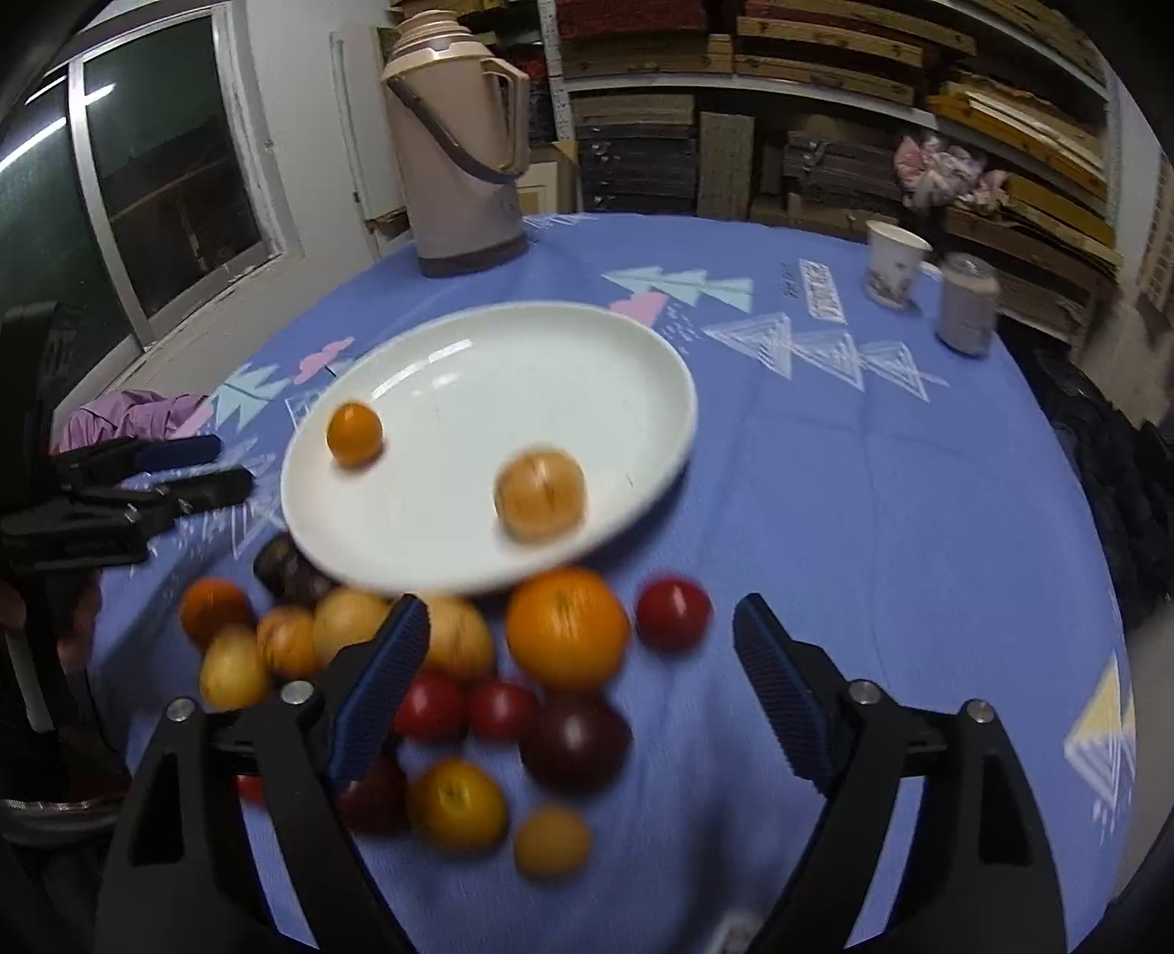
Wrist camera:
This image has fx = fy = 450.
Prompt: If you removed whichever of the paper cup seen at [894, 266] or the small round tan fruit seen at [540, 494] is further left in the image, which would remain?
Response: the paper cup

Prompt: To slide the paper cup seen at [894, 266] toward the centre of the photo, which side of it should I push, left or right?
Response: right

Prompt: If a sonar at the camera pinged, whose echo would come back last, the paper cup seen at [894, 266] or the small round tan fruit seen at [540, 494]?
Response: the paper cup

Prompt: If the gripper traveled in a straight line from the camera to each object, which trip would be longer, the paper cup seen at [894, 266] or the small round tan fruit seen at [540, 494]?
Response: the paper cup

